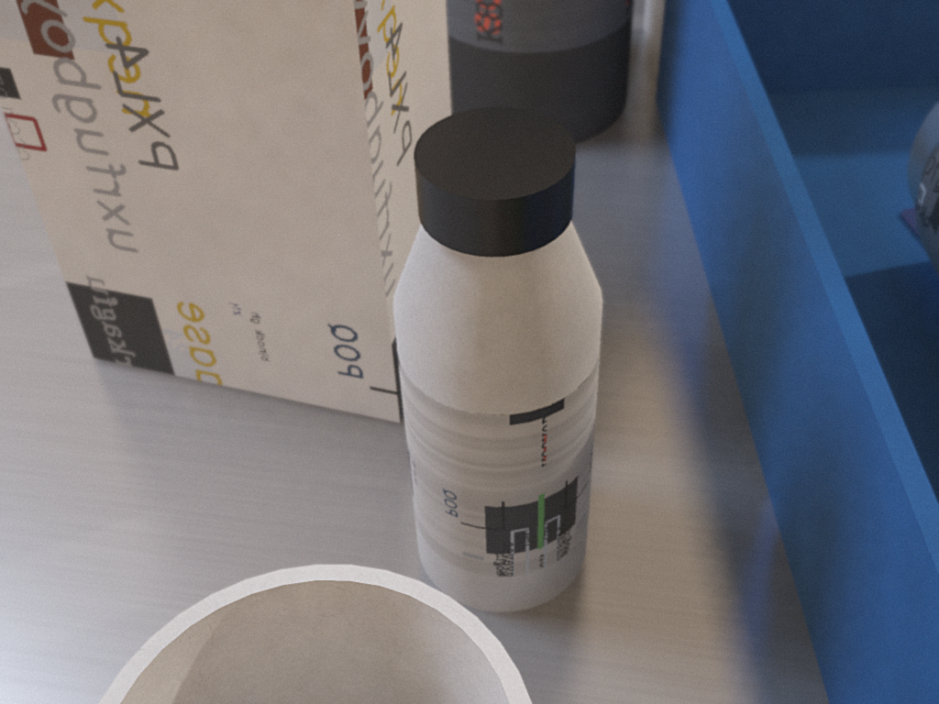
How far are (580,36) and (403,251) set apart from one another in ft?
0.447

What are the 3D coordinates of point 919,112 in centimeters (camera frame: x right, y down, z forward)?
(16.7, -8.9, 42.3)

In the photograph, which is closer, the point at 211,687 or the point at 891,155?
the point at 211,687

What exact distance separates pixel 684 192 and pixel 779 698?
18.9 cm

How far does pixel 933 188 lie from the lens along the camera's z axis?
31.5 centimetres

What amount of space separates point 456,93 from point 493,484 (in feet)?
0.692

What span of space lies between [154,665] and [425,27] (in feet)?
0.560

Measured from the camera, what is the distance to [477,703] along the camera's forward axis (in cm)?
18.0

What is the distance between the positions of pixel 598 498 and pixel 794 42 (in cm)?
21.1

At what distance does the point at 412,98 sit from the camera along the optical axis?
28.1 centimetres

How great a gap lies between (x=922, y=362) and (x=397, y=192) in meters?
0.162

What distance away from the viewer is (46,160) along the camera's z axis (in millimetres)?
293

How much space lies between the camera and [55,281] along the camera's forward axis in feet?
1.226

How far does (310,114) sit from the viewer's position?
0.257 metres

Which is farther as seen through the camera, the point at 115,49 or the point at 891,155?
the point at 891,155

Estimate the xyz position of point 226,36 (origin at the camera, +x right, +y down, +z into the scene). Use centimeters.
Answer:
(-5.3, -6.9, 24.9)

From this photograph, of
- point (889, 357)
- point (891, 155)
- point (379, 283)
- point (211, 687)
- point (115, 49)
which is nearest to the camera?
point (211, 687)

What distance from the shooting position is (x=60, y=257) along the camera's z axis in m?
0.318

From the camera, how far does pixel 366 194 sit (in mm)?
269

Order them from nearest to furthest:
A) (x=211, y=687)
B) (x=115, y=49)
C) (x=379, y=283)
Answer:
(x=211, y=687)
(x=115, y=49)
(x=379, y=283)

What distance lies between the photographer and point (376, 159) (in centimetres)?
26.4

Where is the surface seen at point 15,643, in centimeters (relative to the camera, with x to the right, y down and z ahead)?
(-11.0, 7.0, 27.7)
